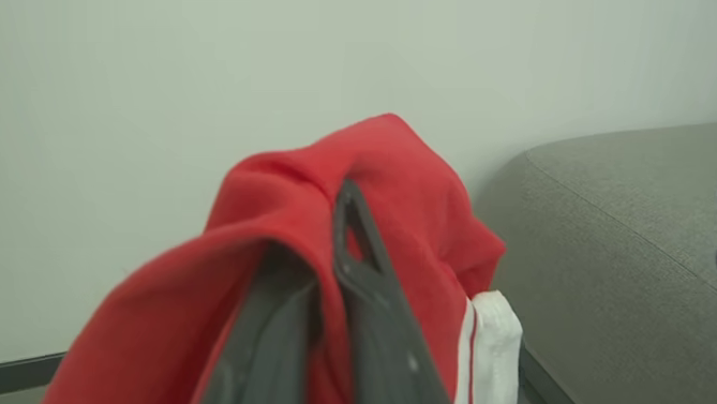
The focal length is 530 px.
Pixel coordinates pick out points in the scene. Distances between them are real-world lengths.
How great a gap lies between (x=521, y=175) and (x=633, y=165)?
0.136 meters

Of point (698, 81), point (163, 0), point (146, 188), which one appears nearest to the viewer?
point (163, 0)

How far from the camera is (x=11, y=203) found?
1.780 feet

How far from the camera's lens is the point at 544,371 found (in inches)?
26.47

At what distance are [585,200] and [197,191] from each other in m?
0.472

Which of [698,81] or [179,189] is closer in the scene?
[179,189]

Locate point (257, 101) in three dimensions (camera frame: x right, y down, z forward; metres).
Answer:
(-0.120, -0.121, 0.606)

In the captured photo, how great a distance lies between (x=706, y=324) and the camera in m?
0.501

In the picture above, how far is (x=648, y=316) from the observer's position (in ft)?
1.780

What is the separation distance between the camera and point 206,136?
0.601 metres

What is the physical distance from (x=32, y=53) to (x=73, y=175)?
0.466 ft

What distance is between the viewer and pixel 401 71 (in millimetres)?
665

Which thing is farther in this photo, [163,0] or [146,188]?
[146,188]

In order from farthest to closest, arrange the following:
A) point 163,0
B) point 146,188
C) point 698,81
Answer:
1. point 698,81
2. point 146,188
3. point 163,0

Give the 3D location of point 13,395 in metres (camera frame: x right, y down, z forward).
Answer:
(-0.454, 0.258, 0.646)

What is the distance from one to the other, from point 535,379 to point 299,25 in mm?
547

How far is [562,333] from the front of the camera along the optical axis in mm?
637

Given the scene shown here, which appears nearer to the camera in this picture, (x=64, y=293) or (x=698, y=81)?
(x=64, y=293)

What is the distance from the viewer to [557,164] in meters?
0.700

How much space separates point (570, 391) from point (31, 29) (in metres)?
0.716

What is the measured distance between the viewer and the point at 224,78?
1.890 ft

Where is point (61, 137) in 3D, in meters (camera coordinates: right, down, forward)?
(-0.323, -0.070, 0.533)

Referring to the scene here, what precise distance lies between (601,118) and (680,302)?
419 mm
